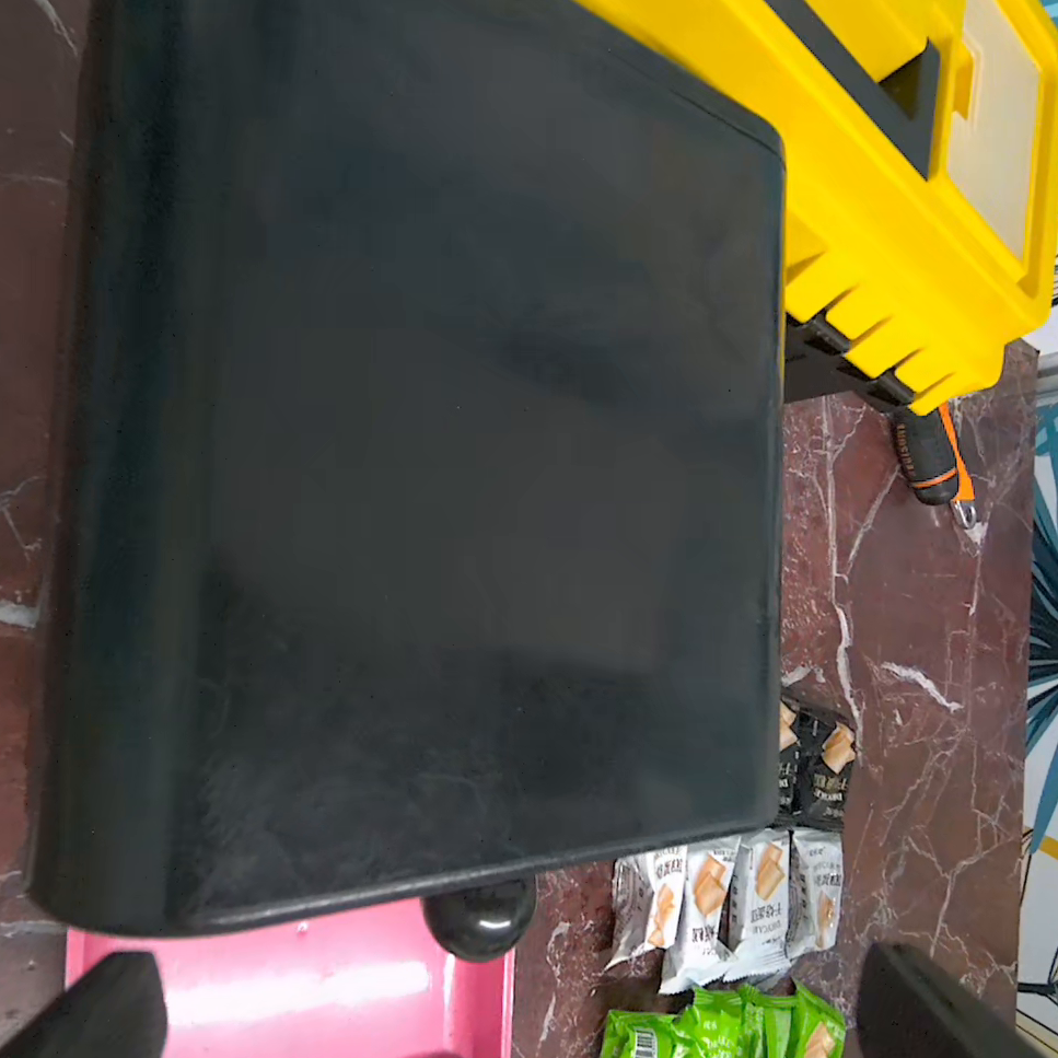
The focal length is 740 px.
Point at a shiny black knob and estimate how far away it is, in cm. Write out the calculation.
Pixel: (478, 922)
Endpoints: (432, 934), (533, 914)
Apparent size = √((533 - 432)² + (934 - 914)²) = 103 px
Real size ≈ 2.6 cm
Depth = focal length · real size / apparent size = 740 · 2.6 / 103 = 18.7 cm
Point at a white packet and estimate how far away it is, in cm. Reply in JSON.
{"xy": [697, 958], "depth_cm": 41.9}
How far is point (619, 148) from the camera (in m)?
0.185
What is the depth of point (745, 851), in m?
0.459
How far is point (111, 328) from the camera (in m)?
0.136
